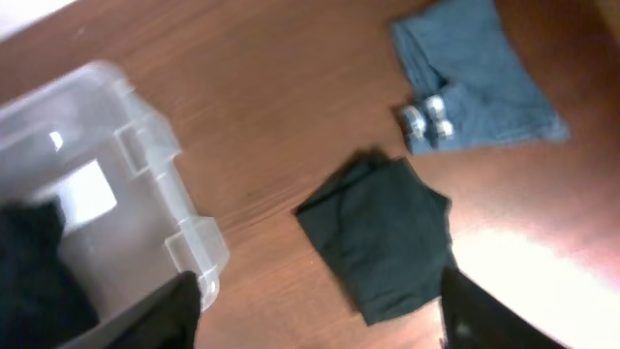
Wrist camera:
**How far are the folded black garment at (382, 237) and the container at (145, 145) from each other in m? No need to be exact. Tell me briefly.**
Just about 0.30 metres.

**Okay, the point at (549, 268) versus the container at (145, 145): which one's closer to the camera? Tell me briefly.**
The container at (145, 145), it seems.

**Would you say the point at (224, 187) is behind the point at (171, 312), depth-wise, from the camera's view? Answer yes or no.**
yes

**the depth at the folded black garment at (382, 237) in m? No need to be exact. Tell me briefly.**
The camera is 0.41 metres from the folded black garment at (382, 237).

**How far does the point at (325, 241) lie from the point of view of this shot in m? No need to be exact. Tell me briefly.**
The point at (325, 241) sits about 0.43 metres away.

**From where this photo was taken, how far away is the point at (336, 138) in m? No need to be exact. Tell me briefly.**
Looks like 0.45 metres.

